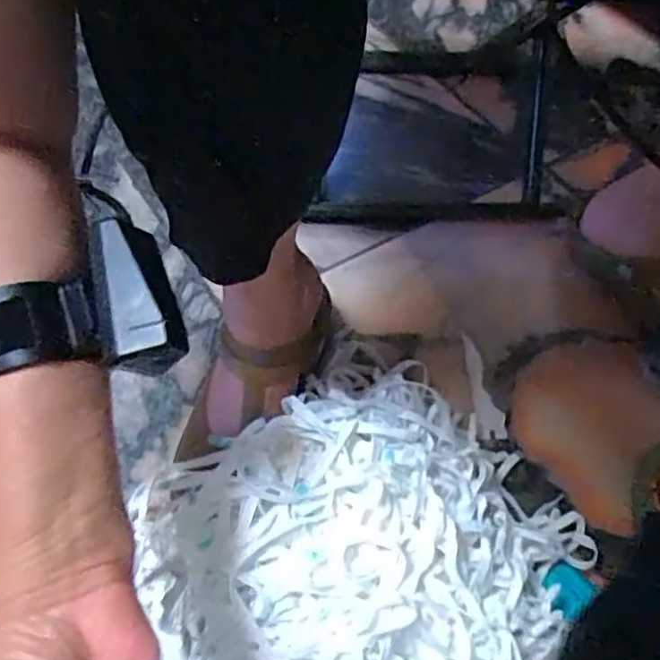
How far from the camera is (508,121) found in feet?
2.75

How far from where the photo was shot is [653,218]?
2.048 feet

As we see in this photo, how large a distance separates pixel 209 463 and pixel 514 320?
330mm

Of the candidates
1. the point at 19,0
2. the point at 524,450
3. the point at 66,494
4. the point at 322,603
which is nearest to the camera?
the point at 19,0

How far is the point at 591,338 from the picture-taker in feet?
2.12

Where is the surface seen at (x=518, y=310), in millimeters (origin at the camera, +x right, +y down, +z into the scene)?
(185, -19, 672)

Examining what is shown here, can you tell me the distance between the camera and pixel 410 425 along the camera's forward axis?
19.64 inches

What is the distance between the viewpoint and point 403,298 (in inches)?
26.30

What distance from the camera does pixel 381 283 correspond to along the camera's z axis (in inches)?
26.68

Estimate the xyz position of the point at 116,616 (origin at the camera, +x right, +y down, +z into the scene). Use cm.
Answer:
(-8.6, 11.5, 27.5)

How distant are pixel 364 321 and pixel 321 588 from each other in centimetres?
28.7

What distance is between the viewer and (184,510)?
17.62 inches

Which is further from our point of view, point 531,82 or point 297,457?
point 531,82

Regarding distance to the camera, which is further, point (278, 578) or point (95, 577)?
point (278, 578)

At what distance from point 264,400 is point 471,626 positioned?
0.21 metres

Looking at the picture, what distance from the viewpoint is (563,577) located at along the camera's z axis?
20.15 inches

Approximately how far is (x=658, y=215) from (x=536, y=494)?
0.28 metres

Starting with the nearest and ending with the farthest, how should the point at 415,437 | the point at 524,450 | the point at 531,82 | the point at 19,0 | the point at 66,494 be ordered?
1. the point at 19,0
2. the point at 66,494
3. the point at 415,437
4. the point at 524,450
5. the point at 531,82

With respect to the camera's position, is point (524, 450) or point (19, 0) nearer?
point (19, 0)

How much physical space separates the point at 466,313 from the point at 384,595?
1.033 feet

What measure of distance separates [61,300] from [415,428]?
282 millimetres

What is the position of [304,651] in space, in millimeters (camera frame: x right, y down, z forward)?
(-15, 187, 401)

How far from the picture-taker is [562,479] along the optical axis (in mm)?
566
